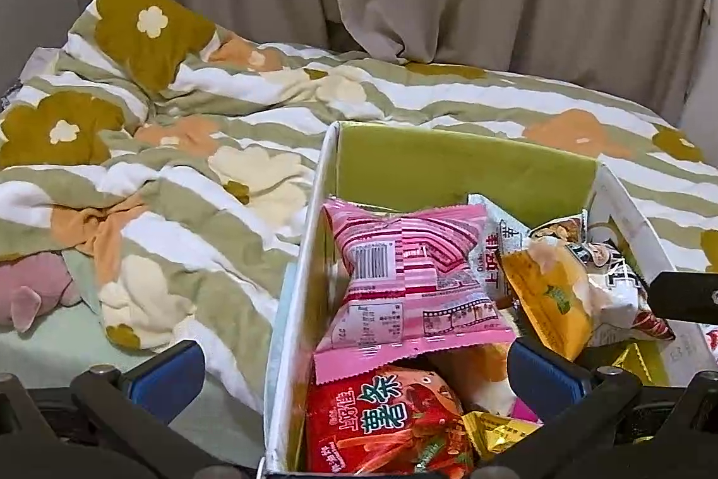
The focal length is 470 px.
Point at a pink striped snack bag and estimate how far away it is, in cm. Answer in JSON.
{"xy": [415, 297], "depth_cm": 25.1}
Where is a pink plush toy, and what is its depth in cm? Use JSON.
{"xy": [25, 289], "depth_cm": 55.1}
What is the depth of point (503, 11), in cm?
124.2
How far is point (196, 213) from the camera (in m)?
0.667
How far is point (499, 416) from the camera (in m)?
0.263
